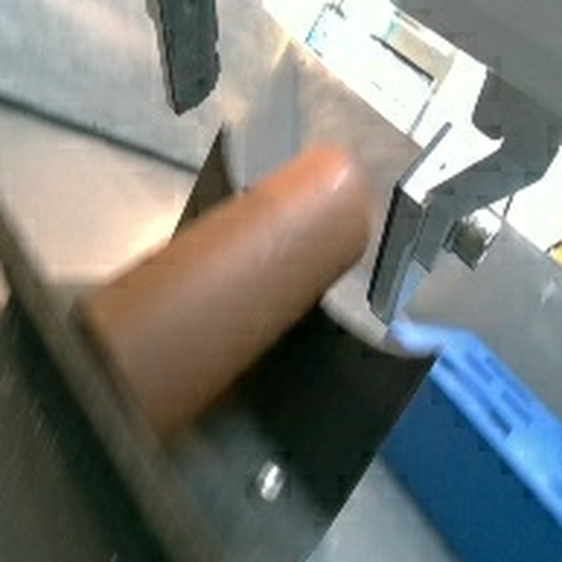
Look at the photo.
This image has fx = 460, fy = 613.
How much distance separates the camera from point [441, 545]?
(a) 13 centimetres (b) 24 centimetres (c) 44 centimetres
b
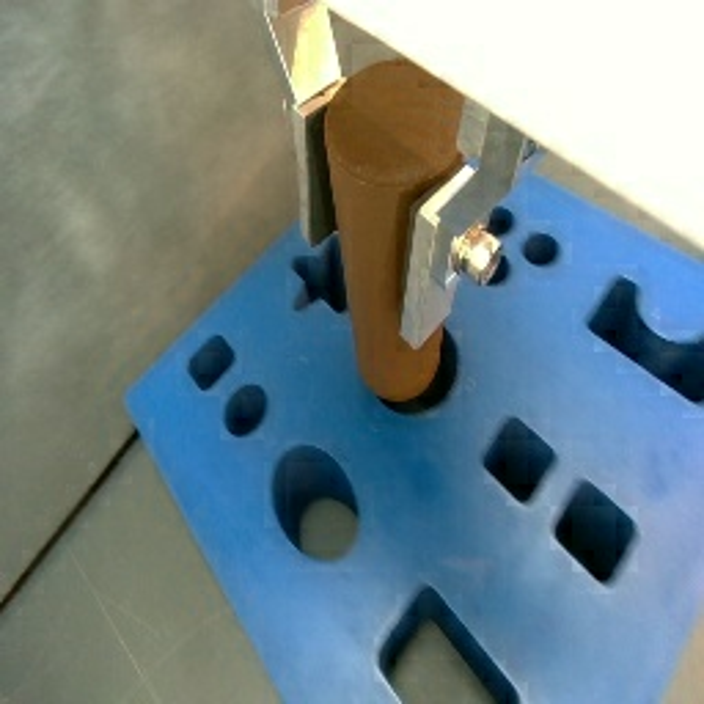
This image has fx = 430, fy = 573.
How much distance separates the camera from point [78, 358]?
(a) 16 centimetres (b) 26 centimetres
b
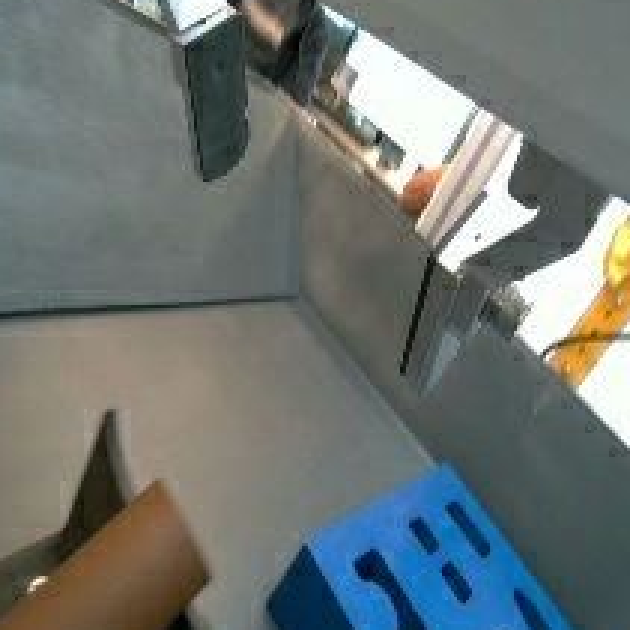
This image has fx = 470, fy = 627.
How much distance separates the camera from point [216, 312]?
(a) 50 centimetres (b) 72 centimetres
a
